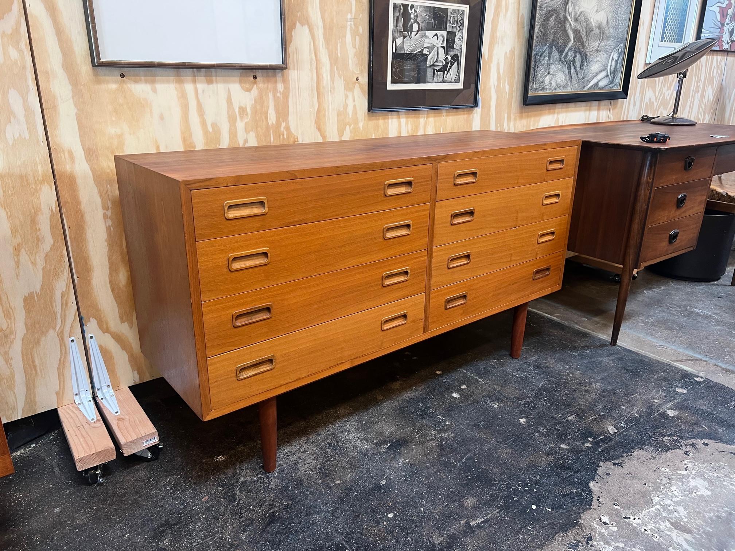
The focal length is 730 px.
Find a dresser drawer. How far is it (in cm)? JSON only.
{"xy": [306, 200], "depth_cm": 186.9}
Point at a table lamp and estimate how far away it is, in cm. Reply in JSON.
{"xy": [680, 70], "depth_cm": 330.3}
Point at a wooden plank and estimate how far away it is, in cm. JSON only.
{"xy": [129, 424], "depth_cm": 213.7}
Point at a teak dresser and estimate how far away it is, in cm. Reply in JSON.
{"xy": [332, 252], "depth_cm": 196.9}
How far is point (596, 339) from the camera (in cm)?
293.6
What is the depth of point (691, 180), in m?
2.836
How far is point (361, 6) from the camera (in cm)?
244.0
